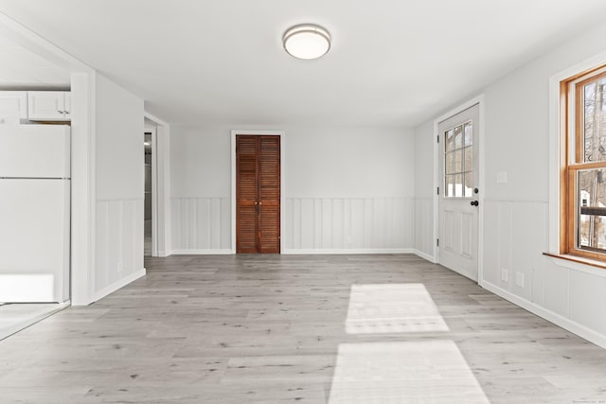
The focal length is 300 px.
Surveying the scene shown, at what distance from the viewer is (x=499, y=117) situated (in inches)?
125

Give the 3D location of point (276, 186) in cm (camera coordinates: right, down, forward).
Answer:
(-46, -27, 539)

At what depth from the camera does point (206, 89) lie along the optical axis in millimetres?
3490

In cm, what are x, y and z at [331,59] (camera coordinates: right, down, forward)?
(25, -126, 268)

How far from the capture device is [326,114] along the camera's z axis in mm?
4551

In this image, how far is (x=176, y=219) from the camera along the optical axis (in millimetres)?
5336

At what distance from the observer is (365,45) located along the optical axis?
2439 mm

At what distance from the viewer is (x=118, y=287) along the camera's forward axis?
132 inches

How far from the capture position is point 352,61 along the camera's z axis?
2725mm

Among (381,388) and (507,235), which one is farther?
(507,235)

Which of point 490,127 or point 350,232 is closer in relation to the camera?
point 490,127

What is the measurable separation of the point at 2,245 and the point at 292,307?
271 cm

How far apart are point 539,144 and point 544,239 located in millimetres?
823

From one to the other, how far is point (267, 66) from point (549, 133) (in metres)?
2.50

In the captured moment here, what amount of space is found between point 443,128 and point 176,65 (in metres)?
3.63

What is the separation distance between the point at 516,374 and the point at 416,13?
7.53ft

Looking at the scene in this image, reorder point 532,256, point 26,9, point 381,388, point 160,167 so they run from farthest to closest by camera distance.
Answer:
point 160,167 → point 532,256 → point 26,9 → point 381,388

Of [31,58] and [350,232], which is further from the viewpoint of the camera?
[350,232]

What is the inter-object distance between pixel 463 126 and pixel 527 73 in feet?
3.98

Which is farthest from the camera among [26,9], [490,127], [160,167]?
[160,167]

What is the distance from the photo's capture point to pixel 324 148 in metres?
5.43

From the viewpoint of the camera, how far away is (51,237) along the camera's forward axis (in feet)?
9.26

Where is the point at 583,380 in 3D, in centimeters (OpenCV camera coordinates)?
(156, 99, 168)
